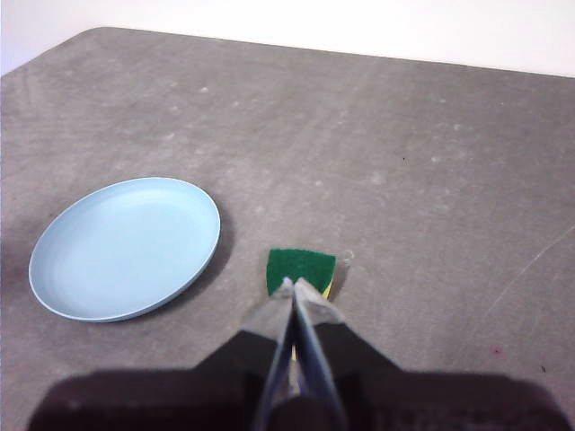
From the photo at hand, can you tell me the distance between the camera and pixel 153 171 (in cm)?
56.4

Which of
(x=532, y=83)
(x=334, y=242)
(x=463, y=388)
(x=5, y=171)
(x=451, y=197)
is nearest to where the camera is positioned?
(x=463, y=388)

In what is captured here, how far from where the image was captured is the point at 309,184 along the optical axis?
525 millimetres

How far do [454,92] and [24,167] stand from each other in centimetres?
66.4

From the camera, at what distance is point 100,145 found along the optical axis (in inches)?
24.25

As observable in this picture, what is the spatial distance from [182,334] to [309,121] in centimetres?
37.6

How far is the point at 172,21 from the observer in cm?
89.3

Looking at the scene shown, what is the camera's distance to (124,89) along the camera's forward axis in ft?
2.414

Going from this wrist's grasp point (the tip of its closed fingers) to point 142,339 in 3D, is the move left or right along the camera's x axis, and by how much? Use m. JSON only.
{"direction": "left", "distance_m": 0.144}

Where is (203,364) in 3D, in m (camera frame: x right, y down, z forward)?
(-0.019, 0.031, 0.083)

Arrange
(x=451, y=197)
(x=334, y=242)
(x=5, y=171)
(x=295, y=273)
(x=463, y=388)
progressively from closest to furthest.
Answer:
(x=463, y=388)
(x=295, y=273)
(x=334, y=242)
(x=451, y=197)
(x=5, y=171)

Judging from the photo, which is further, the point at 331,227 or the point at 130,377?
the point at 331,227

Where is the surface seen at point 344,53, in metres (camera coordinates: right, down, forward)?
(0.097, -0.312, 0.787)

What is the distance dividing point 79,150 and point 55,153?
0.120ft

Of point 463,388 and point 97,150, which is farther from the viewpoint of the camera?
point 97,150

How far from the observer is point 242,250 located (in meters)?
0.455

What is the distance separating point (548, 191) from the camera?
0.486 meters

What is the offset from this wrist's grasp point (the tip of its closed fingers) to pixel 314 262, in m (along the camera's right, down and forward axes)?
(0.020, 0.021, 0.257)

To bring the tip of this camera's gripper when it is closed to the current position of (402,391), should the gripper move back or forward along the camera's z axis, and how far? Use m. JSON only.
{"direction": "back", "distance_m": 0.079}

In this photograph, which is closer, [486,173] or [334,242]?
[334,242]

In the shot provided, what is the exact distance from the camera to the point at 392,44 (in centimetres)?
74.8

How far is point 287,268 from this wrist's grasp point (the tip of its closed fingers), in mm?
256

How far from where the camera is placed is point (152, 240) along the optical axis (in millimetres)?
465

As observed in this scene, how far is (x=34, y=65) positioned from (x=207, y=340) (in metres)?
0.770

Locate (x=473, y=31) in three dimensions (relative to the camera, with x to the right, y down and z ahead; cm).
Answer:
(30.1, -30.7, 68.3)

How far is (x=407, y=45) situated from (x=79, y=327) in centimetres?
68.1

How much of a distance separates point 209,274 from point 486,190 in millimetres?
342
